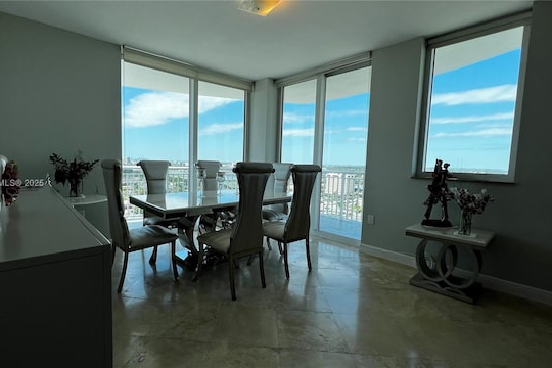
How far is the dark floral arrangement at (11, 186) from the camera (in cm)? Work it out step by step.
Edge pixels: (10, 160), (10, 205)
Real size ≈ 20.1 cm
Size in the image = 205 − 160 = 45 px
Focal length ≈ 270 px
Depth = focal length × real size ÷ size in the image = 270 × 20.1 ÷ 45 = 120.6 cm
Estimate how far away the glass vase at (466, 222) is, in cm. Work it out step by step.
Edge pixels: (467, 210), (464, 235)
Real size ≈ 20.8 cm
Size in the image = √((467 − 464)² + (235 − 210)²) = 25 px
Depth = focal length × real size ÷ size in the image = 270 × 20.8 ÷ 25 = 224.6 cm
